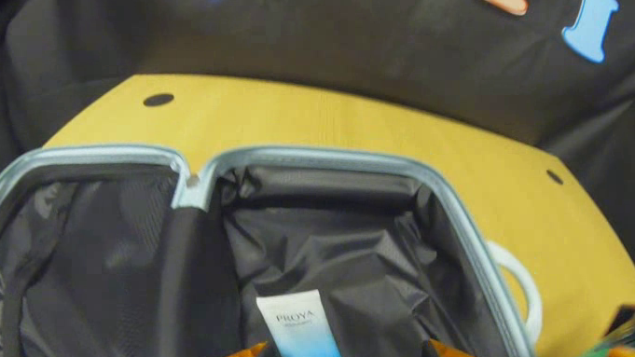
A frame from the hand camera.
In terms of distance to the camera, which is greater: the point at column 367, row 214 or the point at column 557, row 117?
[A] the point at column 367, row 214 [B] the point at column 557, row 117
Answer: B
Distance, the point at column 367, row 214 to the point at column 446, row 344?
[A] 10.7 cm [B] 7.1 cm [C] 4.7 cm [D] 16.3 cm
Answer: D
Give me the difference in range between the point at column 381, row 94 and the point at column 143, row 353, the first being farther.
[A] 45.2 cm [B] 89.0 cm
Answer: A
